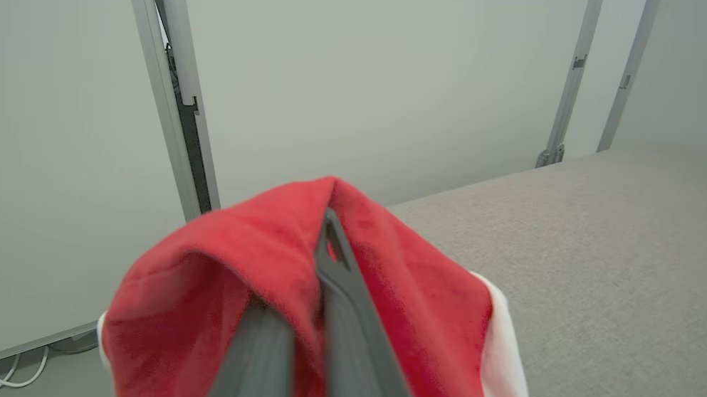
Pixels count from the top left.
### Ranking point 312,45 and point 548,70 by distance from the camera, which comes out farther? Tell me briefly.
The farther one is point 548,70.

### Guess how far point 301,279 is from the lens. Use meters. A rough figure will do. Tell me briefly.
0.07 m from the camera.

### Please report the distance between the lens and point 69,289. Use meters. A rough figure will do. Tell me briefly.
I'd estimate 0.59 m.

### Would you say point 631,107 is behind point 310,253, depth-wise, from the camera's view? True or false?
true

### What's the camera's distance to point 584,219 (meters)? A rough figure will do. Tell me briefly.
Point 584,219 sits about 0.49 m away.

